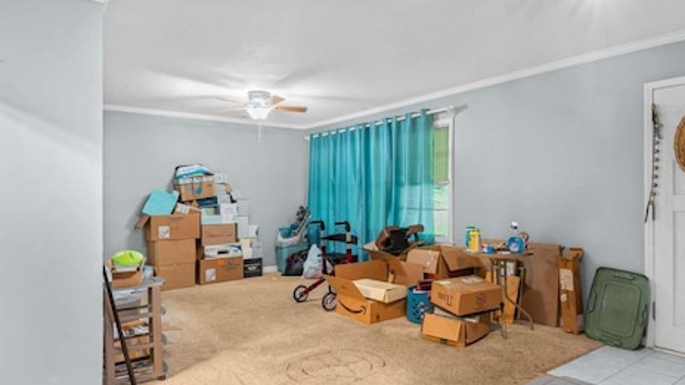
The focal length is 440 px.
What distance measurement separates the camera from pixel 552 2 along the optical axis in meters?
2.69

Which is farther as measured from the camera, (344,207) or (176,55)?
(344,207)

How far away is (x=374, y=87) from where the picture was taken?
192 inches

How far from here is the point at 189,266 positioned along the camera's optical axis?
614 centimetres

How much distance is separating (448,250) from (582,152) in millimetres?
1591

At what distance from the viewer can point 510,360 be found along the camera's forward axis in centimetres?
311

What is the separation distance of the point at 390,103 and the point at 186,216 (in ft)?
10.3

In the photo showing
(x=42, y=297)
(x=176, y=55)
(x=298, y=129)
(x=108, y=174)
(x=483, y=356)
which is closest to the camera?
(x=42, y=297)

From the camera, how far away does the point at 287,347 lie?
3527mm

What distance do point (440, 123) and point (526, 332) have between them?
8.36 feet

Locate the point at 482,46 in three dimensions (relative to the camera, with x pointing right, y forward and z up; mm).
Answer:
(1141, 3521, 1187)

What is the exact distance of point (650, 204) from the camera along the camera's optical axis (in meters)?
3.29

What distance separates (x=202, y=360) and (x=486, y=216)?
306 cm

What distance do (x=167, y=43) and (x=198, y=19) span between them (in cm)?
62

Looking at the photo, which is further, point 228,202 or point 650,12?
point 228,202

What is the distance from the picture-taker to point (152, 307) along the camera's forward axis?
2990mm

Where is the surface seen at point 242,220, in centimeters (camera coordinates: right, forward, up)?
(-153, 692, -44)

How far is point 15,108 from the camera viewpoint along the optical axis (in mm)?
2473

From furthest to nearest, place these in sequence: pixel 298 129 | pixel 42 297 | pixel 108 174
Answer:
pixel 298 129, pixel 108 174, pixel 42 297

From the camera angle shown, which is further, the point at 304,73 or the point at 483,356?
the point at 304,73

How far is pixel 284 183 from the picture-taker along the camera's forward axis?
7431mm

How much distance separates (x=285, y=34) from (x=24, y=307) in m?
2.39

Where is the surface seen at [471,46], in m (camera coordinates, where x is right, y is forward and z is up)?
(1.06, 3.53, 1.19)
